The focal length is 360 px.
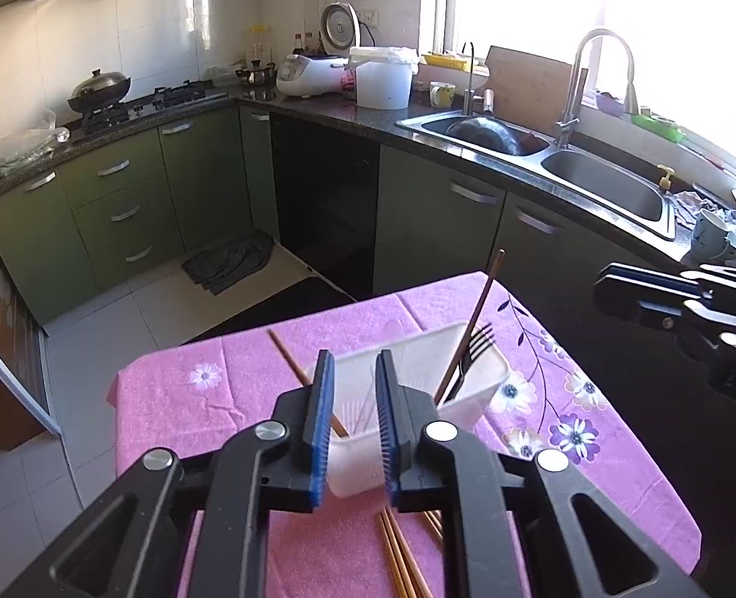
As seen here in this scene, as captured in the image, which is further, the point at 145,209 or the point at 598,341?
the point at 145,209

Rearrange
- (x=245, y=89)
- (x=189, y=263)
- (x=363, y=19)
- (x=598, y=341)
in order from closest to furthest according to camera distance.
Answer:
(x=598, y=341)
(x=363, y=19)
(x=245, y=89)
(x=189, y=263)

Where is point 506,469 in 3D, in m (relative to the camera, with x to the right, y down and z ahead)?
(0.033, 0.041, 0.076)

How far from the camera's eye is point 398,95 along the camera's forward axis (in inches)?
43.80

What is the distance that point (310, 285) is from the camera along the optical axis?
5.321 ft

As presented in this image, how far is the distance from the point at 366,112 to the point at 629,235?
2.868ft

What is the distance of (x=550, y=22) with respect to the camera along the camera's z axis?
93.2cm

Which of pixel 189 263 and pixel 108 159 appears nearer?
pixel 108 159

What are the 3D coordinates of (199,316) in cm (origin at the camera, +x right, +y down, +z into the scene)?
(-72.8, 8.4, 145.4)

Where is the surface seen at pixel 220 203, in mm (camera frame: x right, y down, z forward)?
(-731, -464, 1645)

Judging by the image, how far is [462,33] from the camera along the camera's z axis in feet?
3.975

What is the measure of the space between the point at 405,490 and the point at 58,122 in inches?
83.36

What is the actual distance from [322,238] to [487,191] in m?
0.788

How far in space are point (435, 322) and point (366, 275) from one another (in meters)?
0.849

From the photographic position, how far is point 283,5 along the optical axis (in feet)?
4.843

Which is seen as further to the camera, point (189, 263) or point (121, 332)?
point (189, 263)

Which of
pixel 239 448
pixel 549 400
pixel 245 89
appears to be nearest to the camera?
pixel 239 448

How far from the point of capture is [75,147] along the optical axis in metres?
0.978

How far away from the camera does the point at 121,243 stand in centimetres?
135.3

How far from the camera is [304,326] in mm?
487

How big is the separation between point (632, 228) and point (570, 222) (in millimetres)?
143

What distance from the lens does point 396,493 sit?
7.0 centimetres

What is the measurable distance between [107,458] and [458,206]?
4.475ft
